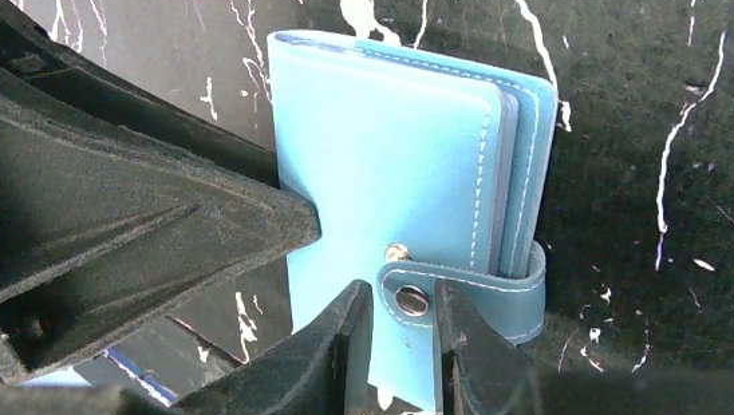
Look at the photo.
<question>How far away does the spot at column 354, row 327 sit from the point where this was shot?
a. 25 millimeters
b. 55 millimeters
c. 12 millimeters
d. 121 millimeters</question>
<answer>d. 121 millimeters</answer>
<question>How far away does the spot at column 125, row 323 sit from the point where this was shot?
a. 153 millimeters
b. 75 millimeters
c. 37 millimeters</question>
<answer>a. 153 millimeters</answer>
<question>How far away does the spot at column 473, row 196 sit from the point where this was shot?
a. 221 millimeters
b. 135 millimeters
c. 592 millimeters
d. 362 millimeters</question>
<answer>b. 135 millimeters</answer>
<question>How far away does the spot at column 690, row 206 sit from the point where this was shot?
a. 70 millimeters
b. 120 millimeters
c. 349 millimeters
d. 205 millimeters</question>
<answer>b. 120 millimeters</answer>
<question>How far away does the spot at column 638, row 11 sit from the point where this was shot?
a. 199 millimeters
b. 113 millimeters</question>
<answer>b. 113 millimeters</answer>
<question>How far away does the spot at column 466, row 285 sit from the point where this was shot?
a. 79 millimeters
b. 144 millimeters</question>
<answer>b. 144 millimeters</answer>
